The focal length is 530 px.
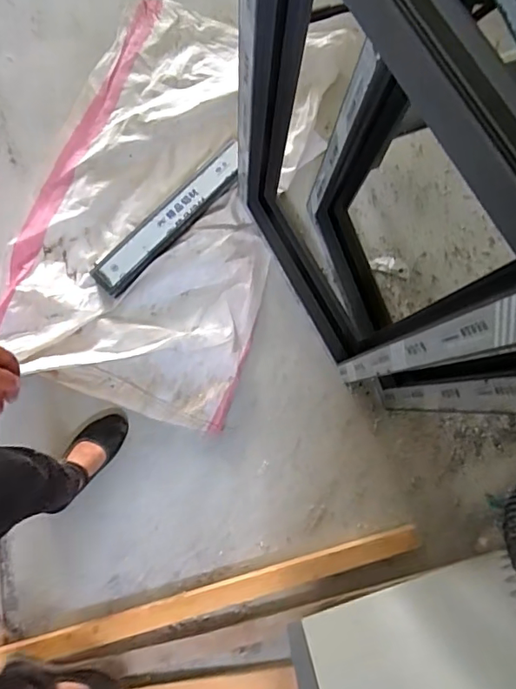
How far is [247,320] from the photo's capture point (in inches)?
49.87

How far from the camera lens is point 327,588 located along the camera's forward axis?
1.208 m

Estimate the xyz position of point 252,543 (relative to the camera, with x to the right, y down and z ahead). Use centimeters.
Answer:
(-1.5, 43.0, 122.7)

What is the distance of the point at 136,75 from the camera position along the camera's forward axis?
1.301 meters

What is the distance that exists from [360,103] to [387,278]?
565mm

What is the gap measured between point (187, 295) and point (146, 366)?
19.6 cm

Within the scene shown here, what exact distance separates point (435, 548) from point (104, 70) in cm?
140.6

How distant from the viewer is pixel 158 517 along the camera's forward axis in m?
1.245

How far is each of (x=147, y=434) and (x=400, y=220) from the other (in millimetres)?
828

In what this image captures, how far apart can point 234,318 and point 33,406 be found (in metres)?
0.525

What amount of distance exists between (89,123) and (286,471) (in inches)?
39.56

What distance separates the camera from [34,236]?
1.273 meters

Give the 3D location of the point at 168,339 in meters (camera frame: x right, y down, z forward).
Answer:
(-0.213, -0.016, 1.241)

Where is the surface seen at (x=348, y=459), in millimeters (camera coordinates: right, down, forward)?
(209, 260, 1271)

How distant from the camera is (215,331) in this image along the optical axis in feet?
4.112

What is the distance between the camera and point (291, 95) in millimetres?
866

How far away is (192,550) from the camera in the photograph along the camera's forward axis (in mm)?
1222

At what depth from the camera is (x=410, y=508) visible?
124.8 cm
